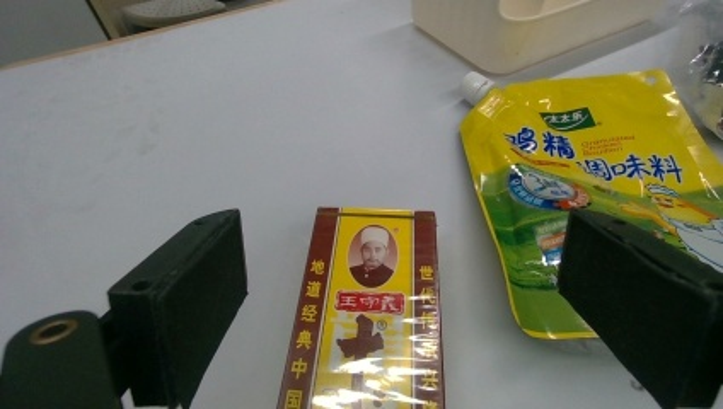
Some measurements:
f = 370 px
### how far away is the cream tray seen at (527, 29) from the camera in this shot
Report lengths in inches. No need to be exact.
10 inches.

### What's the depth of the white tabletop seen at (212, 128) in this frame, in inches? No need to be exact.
10 inches.

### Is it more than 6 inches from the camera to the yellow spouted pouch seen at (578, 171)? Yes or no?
Yes.

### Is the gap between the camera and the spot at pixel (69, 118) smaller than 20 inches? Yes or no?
Yes.

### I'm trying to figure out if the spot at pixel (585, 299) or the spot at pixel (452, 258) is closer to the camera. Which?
The spot at pixel (585, 299).

